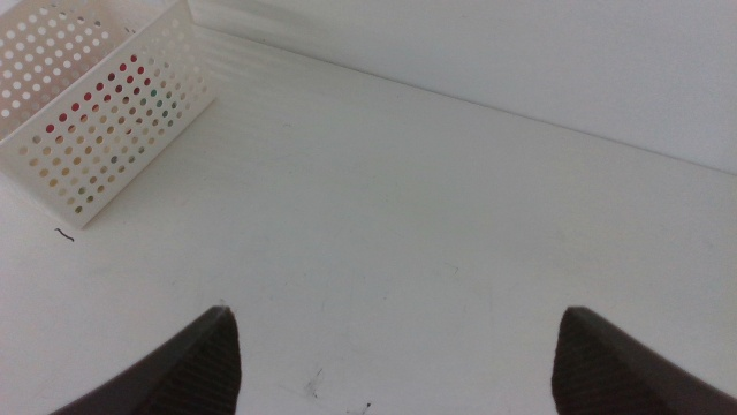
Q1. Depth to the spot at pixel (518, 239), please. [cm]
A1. 52.1

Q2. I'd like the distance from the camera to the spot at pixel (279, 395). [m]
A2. 0.449

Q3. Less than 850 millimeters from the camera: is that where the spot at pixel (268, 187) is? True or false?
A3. true

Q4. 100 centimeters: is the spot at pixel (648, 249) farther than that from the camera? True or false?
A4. false

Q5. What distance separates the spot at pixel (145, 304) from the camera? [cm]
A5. 51.1

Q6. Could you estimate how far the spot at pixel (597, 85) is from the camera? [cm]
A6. 53.8

